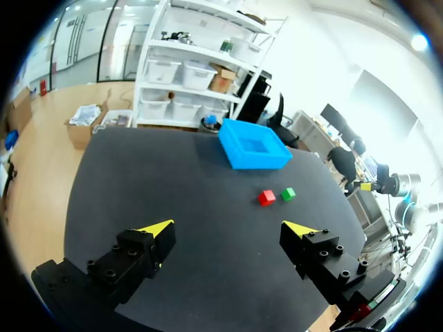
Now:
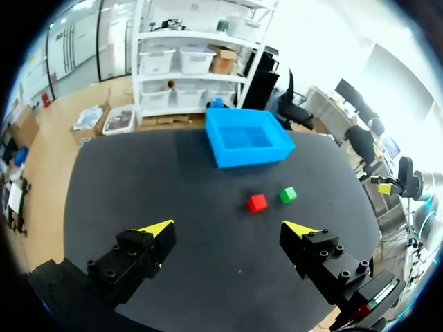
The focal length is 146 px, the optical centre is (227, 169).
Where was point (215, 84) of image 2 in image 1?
[210, 101]
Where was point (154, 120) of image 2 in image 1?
[149, 128]
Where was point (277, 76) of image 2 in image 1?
[268, 99]
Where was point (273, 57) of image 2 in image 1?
[266, 81]
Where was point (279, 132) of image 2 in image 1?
[279, 145]
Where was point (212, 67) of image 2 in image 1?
[212, 84]
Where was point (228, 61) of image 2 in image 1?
[226, 80]
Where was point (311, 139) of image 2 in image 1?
[302, 154]
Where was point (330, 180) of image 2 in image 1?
[319, 188]
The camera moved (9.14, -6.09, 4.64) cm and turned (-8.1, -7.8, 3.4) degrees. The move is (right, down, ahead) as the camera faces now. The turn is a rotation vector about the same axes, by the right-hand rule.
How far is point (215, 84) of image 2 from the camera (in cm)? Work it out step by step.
Match in image 1: (210, 101)
Lens distortion: too large to triangulate
Depth by eye ≈ 145.8 cm
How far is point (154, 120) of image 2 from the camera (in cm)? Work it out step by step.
Match in image 1: (149, 128)
Lens distortion: too large to triangulate
Depth by eye ≈ 135.2 cm
